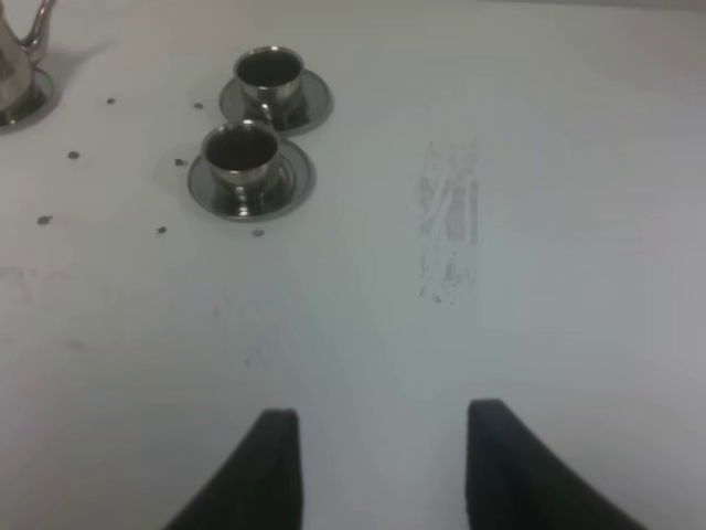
Checking: how far is the surface at x=376, y=325 from the grey scuff at pixel x=451, y=221? (Unit: meters) Leave out the unit.
0.110
In this picture, how far from the camera is the grey scuff at pixel x=451, y=221? (Unit: meters) Leave out the unit.
0.501
The surface at x=204, y=320 closer than 1 m to the lens? Write 1 for yes and 0 for no.
1
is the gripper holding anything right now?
No, it's empty.
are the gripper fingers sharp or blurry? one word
Blurry
From this vantage point, how far off is the surface at x=376, y=325? (Unit: meters) Leave out the unit.
0.442
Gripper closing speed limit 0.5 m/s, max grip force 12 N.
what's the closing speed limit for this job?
0.5 m/s
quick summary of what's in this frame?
Two shiny metal cups on saucers and part of a metal pot sit on a worn white surface, with two dark gripper fingers at the bottom edge.
